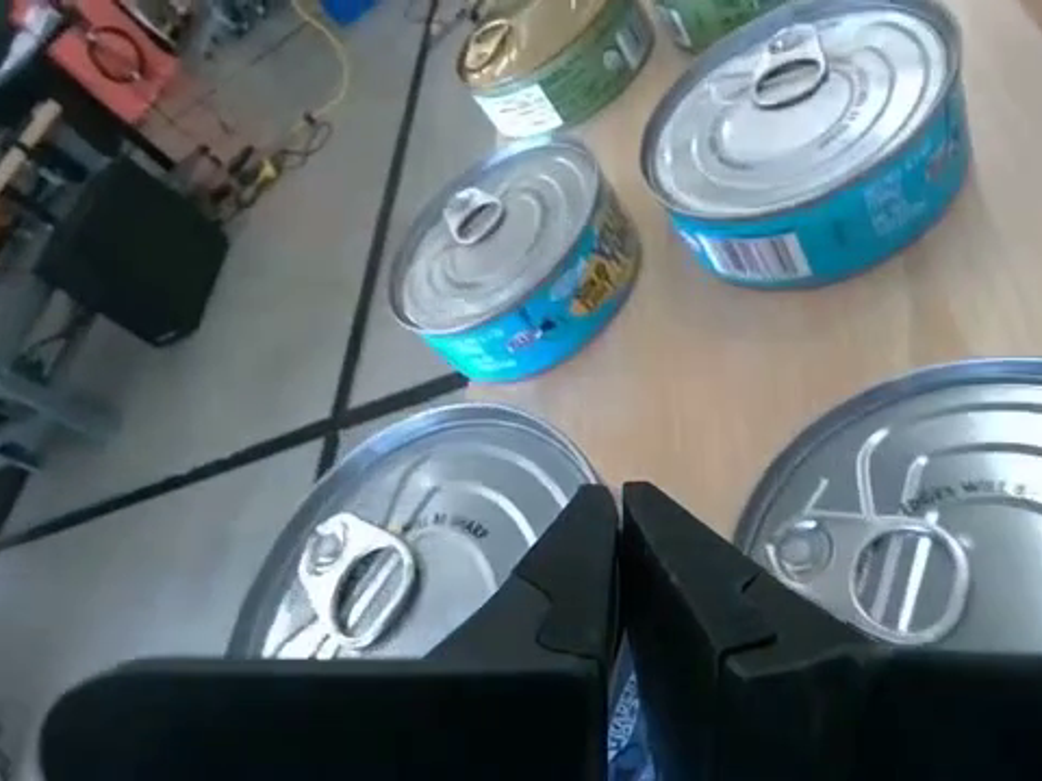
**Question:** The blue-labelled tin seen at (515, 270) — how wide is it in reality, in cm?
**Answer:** 7.7 centimeters

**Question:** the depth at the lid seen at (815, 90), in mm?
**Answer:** 183 millimeters

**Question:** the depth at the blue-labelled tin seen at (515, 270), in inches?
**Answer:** 8.5 inches

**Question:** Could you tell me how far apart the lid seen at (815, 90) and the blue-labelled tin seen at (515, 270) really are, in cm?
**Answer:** 9.6 centimeters

